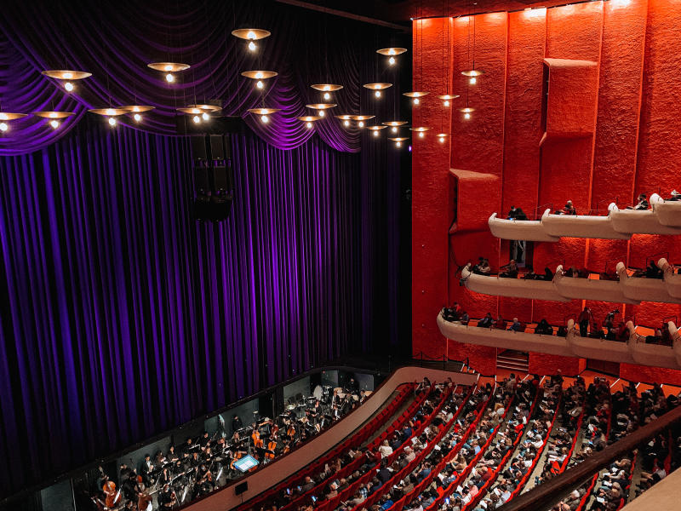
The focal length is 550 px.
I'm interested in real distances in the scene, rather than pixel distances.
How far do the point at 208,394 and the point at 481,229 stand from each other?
815 cm

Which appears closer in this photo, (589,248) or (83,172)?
(83,172)

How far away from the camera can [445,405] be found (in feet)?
41.5

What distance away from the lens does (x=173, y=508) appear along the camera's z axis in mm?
9016

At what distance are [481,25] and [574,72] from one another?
2.70 m

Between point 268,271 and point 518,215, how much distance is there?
6.29 meters

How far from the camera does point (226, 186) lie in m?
10.2

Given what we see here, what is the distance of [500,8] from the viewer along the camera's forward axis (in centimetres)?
1366

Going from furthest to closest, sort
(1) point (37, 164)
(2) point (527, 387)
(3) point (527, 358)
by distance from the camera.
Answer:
(3) point (527, 358) → (2) point (527, 387) → (1) point (37, 164)

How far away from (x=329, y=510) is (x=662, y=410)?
6.51m

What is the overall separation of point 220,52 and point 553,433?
33.4 feet

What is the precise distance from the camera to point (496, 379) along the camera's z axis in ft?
48.6

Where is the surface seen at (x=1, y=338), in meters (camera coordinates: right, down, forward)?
(-5.45, 1.33, 8.88)

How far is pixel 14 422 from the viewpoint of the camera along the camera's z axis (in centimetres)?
919

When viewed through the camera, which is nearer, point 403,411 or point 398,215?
point 403,411

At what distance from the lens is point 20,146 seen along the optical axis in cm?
834

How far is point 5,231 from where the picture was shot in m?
8.84

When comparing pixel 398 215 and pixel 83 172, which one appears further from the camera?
pixel 398 215

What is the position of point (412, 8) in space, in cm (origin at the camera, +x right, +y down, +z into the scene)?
(175, -598, 1343)

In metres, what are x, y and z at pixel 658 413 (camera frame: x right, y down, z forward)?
(5.82, 2.89, 10.12)

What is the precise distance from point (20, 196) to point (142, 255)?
7.98 ft

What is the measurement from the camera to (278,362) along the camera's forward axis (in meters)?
13.6

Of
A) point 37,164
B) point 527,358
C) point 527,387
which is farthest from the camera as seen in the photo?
point 527,358
